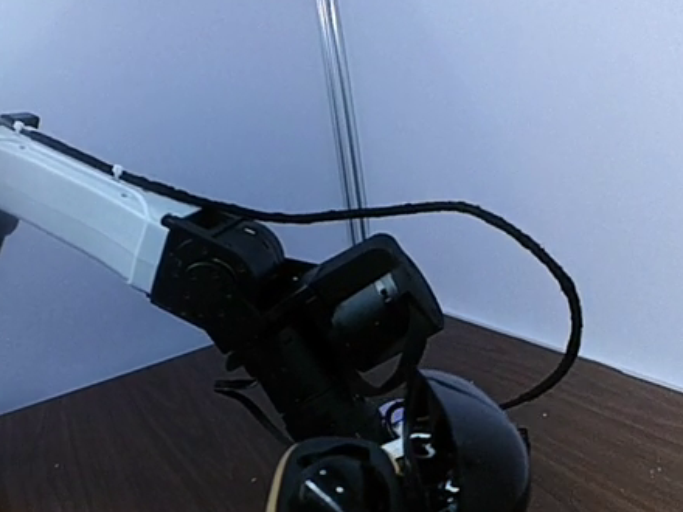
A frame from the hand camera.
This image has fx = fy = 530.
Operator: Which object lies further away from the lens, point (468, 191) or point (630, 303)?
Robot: I'd go with point (468, 191).
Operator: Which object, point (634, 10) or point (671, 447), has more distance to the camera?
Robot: Point (634, 10) sits farther back.
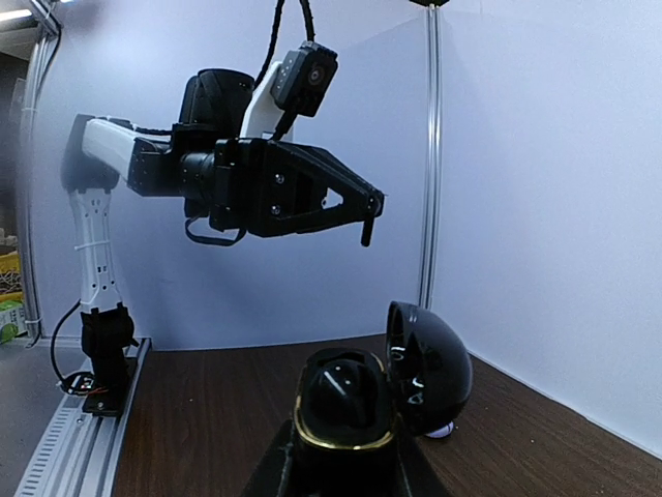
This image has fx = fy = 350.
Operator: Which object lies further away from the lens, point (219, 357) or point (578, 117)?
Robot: I'd go with point (219, 357).
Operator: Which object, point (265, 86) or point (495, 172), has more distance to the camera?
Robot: Point (495, 172) sits farther back.
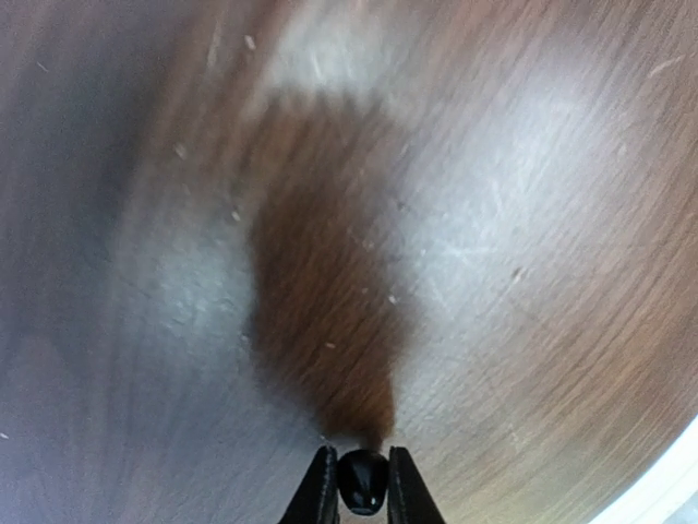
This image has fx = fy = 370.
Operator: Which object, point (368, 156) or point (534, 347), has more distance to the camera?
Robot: Point (534, 347) sits farther back.
